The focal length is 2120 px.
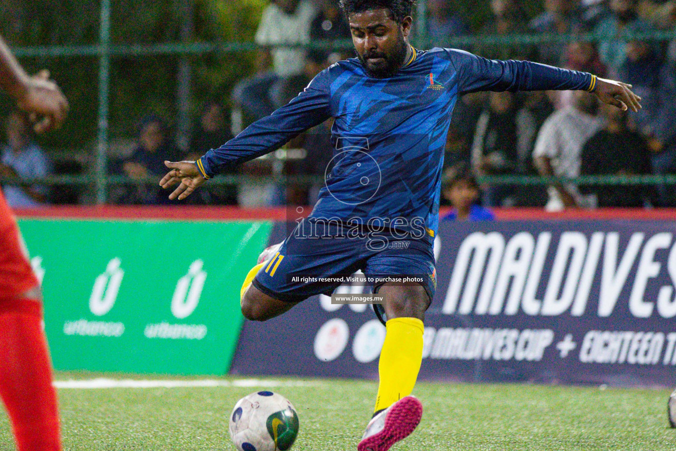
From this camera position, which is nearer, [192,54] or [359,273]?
[359,273]

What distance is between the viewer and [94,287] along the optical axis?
61.0ft

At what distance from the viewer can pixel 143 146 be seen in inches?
813

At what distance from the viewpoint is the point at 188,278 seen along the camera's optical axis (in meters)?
18.1

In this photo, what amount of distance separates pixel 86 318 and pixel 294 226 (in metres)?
2.32

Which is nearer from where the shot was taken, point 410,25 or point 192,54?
point 410,25

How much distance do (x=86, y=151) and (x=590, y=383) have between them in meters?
12.2

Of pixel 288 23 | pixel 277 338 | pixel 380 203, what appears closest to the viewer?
pixel 380 203

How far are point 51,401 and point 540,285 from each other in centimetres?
1035

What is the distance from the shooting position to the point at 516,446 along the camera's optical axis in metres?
9.83

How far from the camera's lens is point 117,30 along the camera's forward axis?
21124mm

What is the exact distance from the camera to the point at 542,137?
17.8 meters

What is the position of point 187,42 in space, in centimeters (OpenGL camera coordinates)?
(-155, 189, -2181)

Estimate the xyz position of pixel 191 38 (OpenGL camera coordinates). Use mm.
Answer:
(-1539, 1961, -22181)

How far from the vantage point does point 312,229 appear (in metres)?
9.71

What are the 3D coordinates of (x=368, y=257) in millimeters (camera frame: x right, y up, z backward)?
(138, -146, -9632)

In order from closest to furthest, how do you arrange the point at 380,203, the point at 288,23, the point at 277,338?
the point at 380,203
the point at 277,338
the point at 288,23

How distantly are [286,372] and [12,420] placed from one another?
425 inches

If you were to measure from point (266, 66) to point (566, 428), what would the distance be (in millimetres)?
9893

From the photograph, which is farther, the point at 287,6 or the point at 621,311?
the point at 287,6

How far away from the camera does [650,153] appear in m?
17.1

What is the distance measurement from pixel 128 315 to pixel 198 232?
0.93 metres

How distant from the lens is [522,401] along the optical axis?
13798 millimetres
